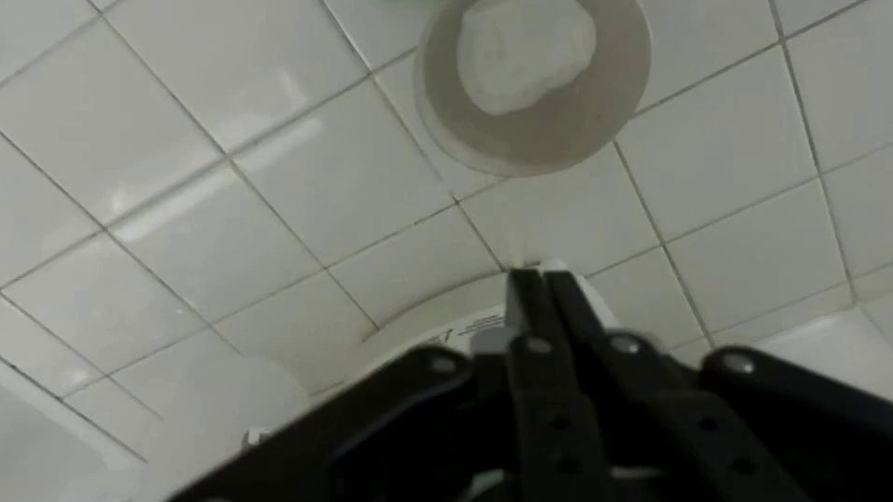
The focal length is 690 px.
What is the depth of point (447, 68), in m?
0.396
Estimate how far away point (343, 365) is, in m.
0.579
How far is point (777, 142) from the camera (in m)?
0.454
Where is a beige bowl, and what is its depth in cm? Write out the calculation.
Location: (533, 141)
Edges: (415, 62), (649, 62)
Span in pixels = 649 - 415 = 234 px
Real span: about 12.4 cm
Depth = focal length * real span / span in pixels = 690 * 12.4 / 234 = 36.6 cm
